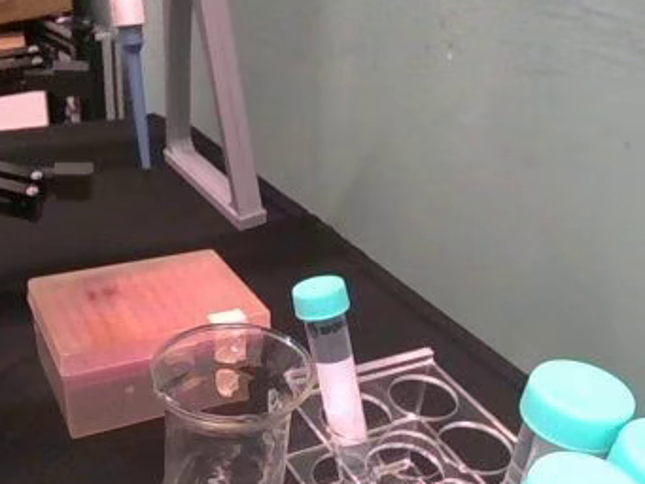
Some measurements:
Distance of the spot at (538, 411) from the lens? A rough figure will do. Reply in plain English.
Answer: Measured from the camera, the spot at (538, 411) is 25 cm away.
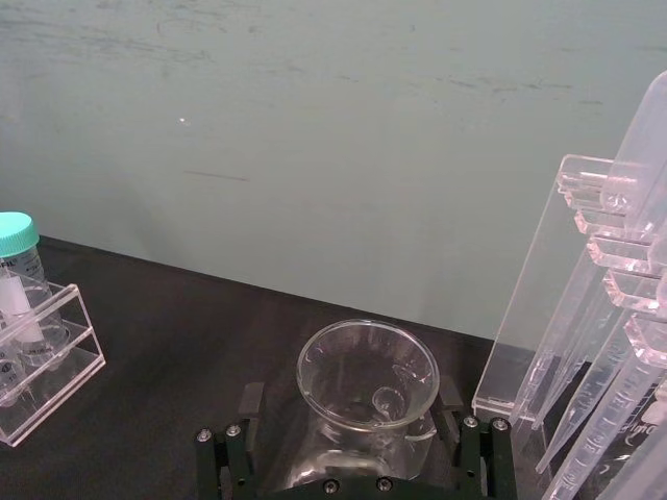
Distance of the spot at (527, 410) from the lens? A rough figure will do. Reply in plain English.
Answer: Measured from the camera, the spot at (527, 410) is 26 cm away.
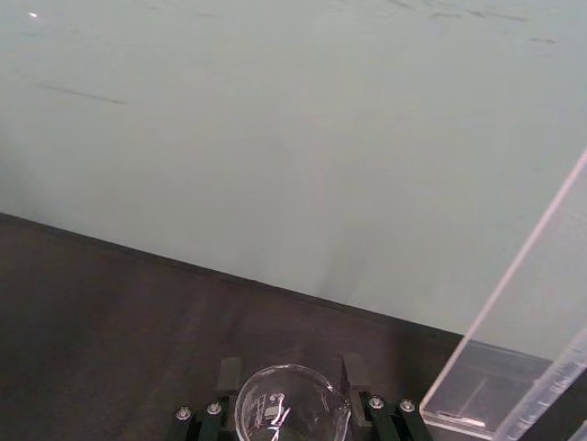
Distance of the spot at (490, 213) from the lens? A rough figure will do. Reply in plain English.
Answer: Measured from the camera, the spot at (490, 213) is 55 cm away.
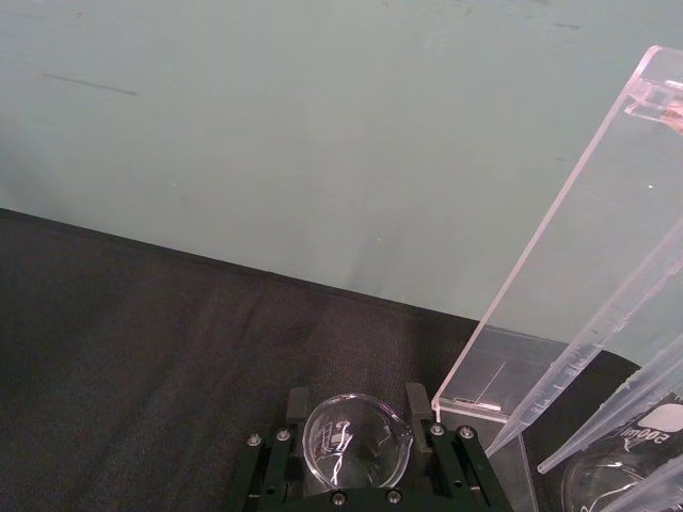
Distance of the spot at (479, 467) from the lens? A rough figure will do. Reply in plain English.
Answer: Measured from the camera, the spot at (479, 467) is 12 cm away.
